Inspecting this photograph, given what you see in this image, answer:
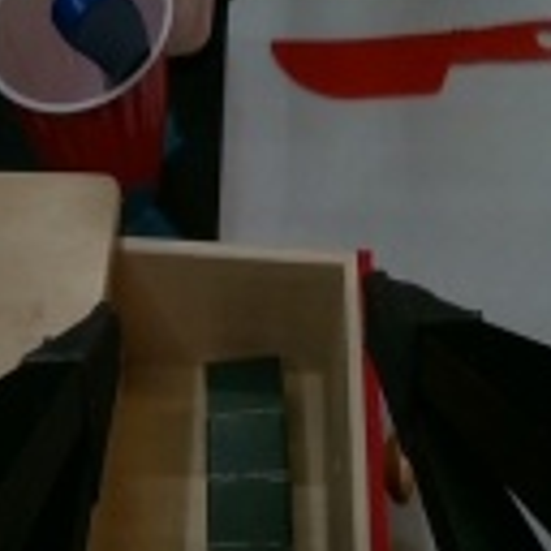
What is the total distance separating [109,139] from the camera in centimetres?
32.7

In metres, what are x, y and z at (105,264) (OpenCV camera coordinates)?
(-0.070, -0.003, 0.271)

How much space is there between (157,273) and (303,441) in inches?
3.93

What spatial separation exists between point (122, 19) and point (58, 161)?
66 mm

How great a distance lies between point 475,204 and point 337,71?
0.372ft

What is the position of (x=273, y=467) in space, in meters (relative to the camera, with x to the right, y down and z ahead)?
(-0.001, 0.064, 0.309)

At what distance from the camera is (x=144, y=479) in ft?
1.122

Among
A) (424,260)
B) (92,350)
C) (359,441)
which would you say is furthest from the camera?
(424,260)

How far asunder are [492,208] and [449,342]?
1.086ft

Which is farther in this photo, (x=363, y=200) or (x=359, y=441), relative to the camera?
(x=363, y=200)

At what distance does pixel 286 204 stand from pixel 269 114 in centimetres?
5.4

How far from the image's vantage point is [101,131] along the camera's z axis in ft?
1.046

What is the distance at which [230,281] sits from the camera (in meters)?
0.305

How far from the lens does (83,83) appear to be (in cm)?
38.3

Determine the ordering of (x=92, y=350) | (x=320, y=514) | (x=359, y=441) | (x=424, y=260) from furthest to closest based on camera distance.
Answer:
(x=424, y=260) > (x=320, y=514) > (x=359, y=441) > (x=92, y=350)

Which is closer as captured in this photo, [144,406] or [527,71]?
[144,406]

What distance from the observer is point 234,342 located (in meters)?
0.344

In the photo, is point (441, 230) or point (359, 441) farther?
point (441, 230)

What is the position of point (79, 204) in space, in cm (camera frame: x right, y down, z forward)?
(-8.4, -2.3, 28.0)

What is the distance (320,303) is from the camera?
313 mm

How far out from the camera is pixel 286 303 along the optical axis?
31.5cm

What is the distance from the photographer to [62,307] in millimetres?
264

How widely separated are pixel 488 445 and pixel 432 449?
26 millimetres
